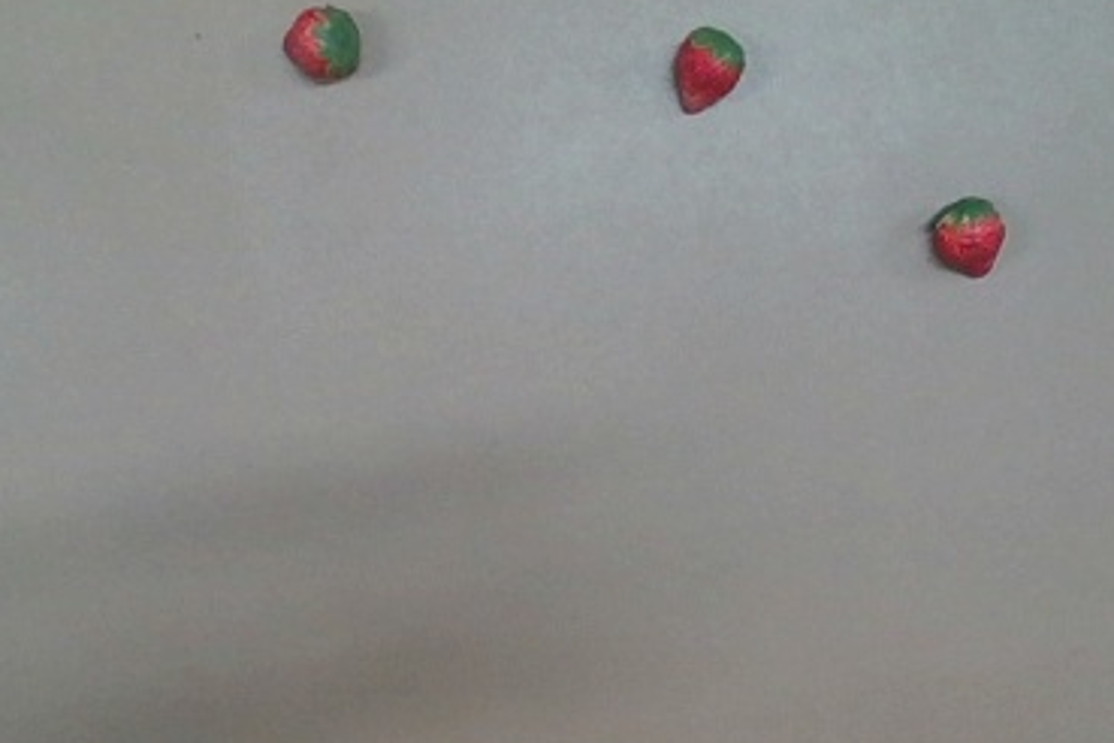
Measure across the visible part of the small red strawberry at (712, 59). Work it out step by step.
True size ≈ 3.4 cm
Edge pixels: (679, 93), (733, 39)
Size in the image = √((733 − 679)² + (93 − 39)²) = 76 px
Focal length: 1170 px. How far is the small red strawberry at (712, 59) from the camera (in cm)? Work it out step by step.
Distance from the camera = focal length × true size ÷ size in the image = 1170 × 3.4 ÷ 76 = 52.3 cm
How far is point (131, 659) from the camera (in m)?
0.64
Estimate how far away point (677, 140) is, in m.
0.57
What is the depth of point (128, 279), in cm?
58.5
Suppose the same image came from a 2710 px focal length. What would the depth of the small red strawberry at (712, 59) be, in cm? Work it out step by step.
Distance from the camera = focal length × true size ÷ size in the image = 2710 × 3.4 ÷ 76 = 121.2 cm
